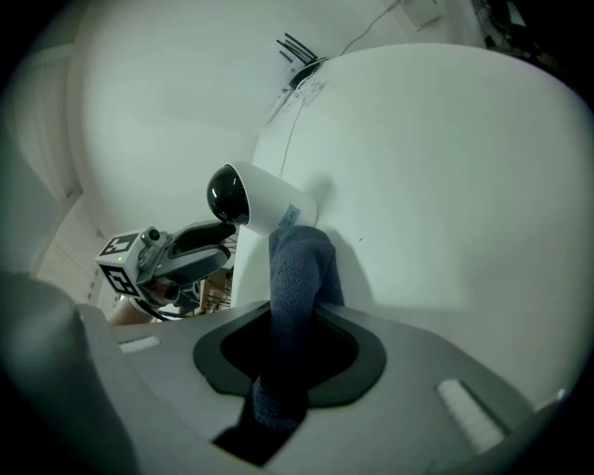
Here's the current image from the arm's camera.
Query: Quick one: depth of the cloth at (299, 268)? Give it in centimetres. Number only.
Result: 9.9
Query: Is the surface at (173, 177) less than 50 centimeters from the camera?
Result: no
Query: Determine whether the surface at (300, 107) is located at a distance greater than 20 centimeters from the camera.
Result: yes
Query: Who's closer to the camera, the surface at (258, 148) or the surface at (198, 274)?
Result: surface at (198, 274)
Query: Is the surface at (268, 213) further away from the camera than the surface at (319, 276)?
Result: yes
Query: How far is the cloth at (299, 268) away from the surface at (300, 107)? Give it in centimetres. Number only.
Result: 50.0
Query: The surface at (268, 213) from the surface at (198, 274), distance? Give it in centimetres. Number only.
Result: 11.1
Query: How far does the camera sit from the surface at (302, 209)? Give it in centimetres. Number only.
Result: 14.2
